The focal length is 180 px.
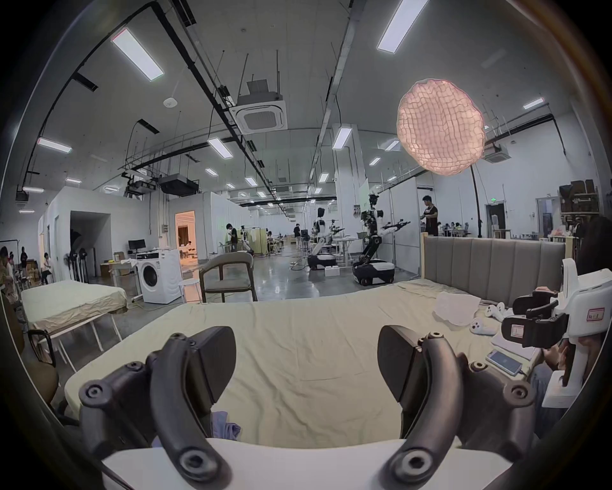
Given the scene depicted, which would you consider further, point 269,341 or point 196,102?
point 196,102

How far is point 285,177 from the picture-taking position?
27.971 ft

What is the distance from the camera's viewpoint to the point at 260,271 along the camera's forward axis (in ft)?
16.798

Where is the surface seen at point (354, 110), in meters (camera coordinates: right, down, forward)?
(1.680, -4.722, 5.028)

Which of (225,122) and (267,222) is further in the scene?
(267,222)

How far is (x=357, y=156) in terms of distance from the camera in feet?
20.746

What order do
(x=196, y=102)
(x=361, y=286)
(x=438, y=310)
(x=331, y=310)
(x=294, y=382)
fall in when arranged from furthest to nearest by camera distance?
(x=196, y=102) → (x=361, y=286) → (x=331, y=310) → (x=438, y=310) → (x=294, y=382)

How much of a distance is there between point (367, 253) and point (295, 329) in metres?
2.481

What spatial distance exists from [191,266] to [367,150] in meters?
8.875

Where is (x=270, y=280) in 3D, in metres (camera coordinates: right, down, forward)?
(-0.807, 0.794, 3.944)

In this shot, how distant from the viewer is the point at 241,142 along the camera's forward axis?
4.390 m

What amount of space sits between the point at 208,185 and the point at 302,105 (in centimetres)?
539.8

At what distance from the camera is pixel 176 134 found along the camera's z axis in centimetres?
480.1

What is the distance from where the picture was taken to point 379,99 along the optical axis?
167.48 inches

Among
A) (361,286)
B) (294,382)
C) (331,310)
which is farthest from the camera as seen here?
(361,286)

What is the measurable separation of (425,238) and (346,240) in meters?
2.897

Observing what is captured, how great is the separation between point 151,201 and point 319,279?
25.688 feet

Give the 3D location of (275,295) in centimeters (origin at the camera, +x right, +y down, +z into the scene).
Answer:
(-52.0, 82.9, 290.4)

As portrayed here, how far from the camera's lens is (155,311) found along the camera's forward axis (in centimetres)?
190.2

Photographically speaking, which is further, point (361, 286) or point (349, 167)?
point (349, 167)

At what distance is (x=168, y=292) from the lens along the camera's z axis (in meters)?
2.291

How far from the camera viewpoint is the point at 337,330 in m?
0.757

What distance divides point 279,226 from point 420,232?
6226 millimetres
